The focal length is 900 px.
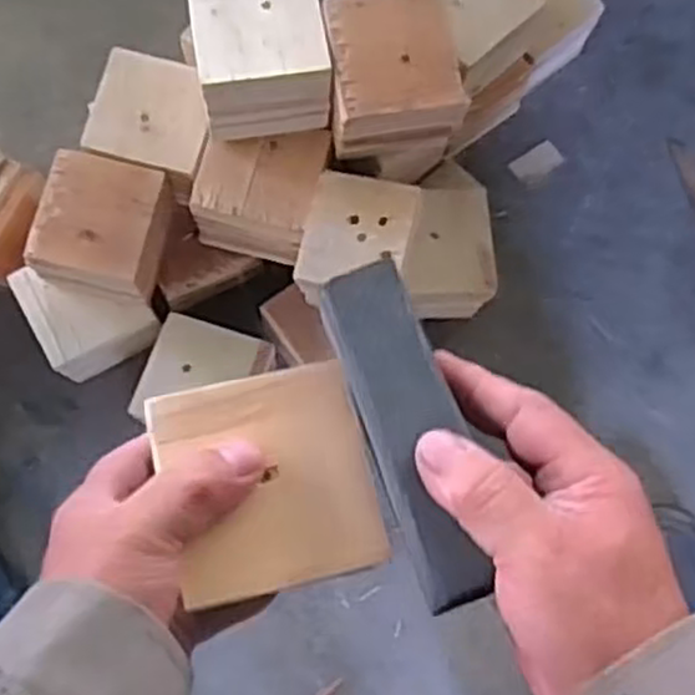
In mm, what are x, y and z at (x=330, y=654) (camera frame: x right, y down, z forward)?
(-14, 256, 749)

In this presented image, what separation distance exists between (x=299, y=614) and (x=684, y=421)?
38.1cm

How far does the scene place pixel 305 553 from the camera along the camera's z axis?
1.220ft

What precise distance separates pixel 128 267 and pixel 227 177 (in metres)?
0.101

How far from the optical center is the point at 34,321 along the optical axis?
72.7 cm

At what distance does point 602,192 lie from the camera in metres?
0.854

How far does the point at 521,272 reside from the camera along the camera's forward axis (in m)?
0.838

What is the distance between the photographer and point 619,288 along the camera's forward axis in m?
0.836

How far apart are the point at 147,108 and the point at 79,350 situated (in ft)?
0.671

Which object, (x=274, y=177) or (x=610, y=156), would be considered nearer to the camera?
(x=274, y=177)

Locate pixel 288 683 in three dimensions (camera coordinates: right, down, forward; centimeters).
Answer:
(-4.9, 27.7, 73.9)

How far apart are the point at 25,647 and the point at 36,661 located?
1.2 centimetres

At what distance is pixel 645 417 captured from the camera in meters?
0.817

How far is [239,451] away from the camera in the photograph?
373 millimetres

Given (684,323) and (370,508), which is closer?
(370,508)

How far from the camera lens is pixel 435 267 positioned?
0.743 m

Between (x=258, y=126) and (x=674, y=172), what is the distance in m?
0.412

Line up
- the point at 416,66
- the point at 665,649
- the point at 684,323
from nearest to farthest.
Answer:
the point at 665,649 < the point at 416,66 < the point at 684,323

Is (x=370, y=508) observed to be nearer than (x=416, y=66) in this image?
Yes

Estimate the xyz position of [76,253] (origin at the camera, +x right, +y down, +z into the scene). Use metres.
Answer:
(-0.204, -0.071, 0.668)

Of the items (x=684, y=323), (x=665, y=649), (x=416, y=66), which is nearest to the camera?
(x=665, y=649)

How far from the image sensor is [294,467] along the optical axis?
0.383m
